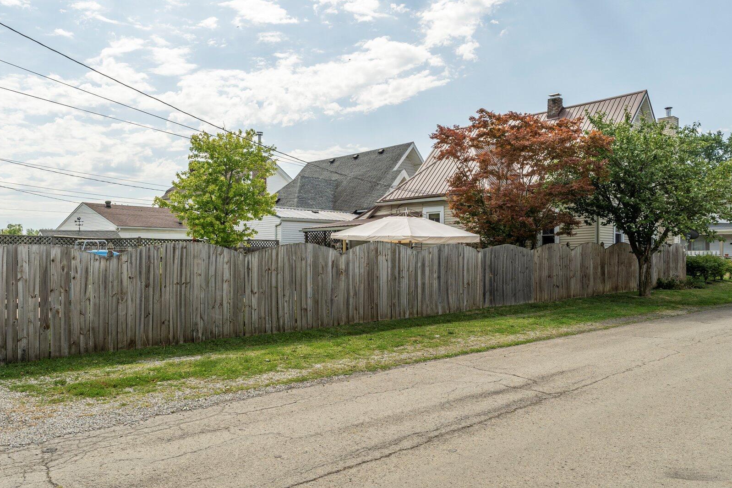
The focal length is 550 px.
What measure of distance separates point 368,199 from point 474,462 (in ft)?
98.9

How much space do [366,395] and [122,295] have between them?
15.7 feet

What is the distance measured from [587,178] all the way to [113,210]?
40.1 m

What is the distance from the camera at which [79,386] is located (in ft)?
21.5

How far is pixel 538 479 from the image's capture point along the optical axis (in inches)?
162

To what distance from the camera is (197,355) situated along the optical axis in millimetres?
8647

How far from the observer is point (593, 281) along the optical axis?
64.2 ft

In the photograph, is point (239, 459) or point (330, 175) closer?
point (239, 459)

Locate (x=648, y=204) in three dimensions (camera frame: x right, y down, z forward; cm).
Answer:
(907, -126, 1819)

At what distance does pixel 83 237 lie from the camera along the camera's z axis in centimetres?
3698

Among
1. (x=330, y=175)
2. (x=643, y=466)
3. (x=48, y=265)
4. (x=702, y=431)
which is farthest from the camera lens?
(x=330, y=175)

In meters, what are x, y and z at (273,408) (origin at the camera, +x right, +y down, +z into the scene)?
(-1.03, 1.82, 5.95)

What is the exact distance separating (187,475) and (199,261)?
6084mm

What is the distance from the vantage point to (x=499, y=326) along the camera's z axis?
12.2 m

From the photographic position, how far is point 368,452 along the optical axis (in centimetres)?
463

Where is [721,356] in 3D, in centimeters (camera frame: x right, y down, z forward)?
(563, 179, 899)

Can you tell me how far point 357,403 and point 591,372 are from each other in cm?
361

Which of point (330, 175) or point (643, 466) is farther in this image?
point (330, 175)

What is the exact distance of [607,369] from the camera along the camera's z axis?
799cm

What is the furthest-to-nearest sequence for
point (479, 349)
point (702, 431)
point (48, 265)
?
point (479, 349) > point (48, 265) > point (702, 431)

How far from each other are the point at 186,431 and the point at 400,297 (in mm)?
8628

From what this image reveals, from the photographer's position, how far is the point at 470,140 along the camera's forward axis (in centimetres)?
1799

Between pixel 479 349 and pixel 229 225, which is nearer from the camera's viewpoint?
pixel 479 349
